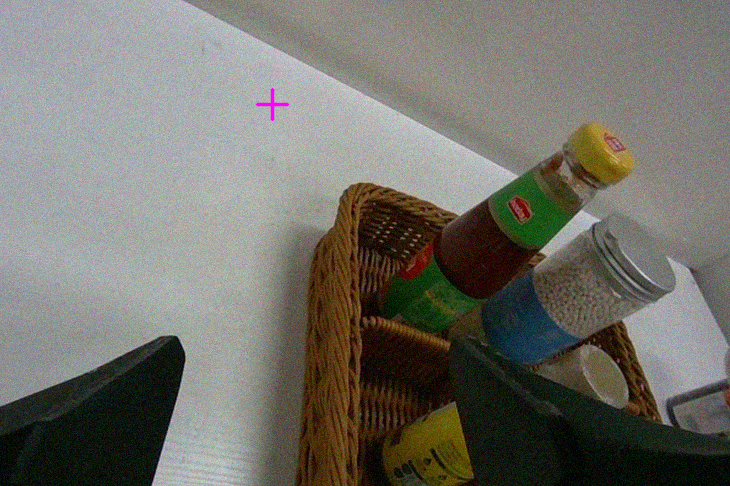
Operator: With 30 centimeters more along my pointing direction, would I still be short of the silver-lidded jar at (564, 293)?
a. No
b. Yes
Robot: a.
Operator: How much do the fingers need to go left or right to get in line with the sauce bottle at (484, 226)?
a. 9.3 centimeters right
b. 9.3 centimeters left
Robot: a.
